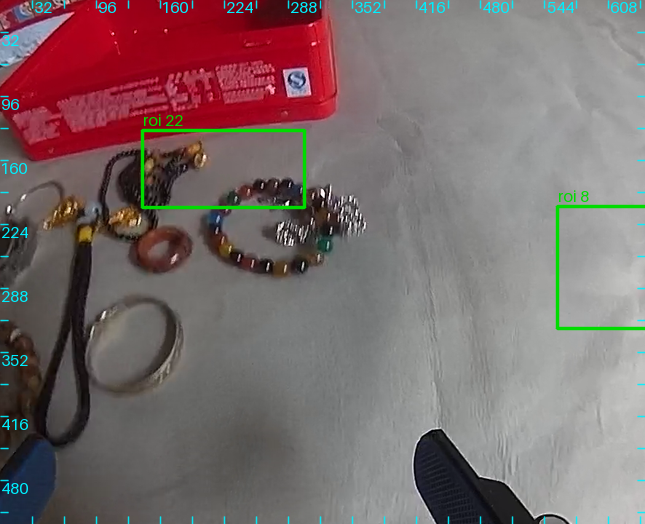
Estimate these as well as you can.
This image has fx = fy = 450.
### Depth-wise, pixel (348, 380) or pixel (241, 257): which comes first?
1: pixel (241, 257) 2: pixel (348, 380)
2

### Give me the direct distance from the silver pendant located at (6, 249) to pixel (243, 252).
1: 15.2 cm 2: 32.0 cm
1

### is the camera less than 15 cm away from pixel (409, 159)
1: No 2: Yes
1

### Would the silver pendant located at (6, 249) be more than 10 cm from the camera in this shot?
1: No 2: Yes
2

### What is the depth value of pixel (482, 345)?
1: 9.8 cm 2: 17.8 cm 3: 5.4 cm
2

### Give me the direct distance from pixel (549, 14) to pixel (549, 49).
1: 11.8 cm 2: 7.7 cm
1

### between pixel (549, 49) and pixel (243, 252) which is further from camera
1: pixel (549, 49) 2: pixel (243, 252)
1

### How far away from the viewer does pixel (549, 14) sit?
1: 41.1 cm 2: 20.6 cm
1

